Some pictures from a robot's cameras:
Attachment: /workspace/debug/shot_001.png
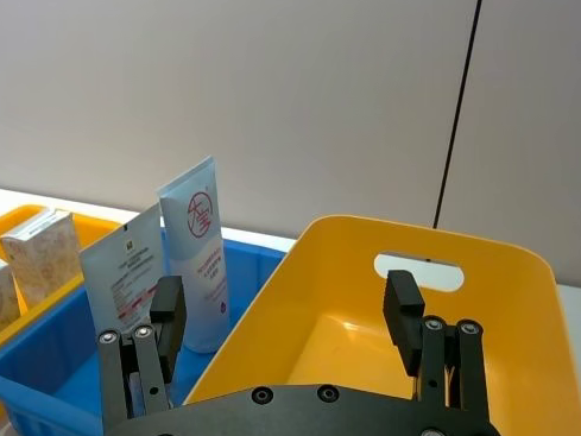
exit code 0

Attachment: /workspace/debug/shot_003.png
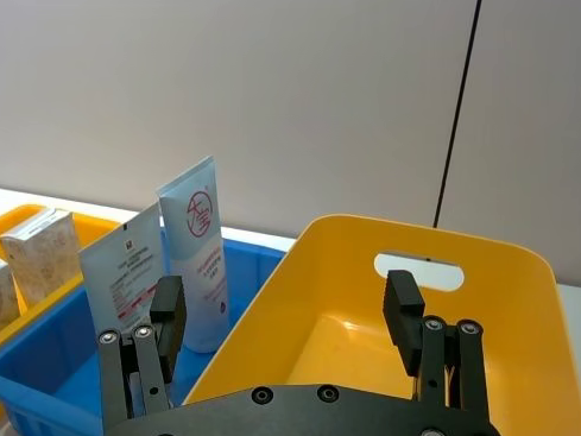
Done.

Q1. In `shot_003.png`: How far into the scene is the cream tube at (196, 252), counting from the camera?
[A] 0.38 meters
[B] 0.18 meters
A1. A

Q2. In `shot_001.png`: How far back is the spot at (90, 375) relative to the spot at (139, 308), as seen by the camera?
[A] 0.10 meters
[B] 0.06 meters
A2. A

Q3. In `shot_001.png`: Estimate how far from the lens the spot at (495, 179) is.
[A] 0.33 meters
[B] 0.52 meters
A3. B

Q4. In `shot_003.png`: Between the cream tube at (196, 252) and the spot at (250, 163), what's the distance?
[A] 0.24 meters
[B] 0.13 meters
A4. A

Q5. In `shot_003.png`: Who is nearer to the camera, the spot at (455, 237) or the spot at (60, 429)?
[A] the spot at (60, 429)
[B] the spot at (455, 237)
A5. A

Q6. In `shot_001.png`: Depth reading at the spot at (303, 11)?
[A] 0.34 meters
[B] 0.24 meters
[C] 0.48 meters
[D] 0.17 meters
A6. C

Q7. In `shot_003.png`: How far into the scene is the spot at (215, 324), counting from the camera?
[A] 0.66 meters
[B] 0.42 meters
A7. B

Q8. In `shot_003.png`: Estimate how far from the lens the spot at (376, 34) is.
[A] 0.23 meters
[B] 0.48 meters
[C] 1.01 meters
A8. B

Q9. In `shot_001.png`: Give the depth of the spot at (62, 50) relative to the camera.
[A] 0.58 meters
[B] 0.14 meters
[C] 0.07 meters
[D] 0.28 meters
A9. A

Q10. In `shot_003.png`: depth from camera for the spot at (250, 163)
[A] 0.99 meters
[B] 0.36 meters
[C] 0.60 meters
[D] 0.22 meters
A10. C

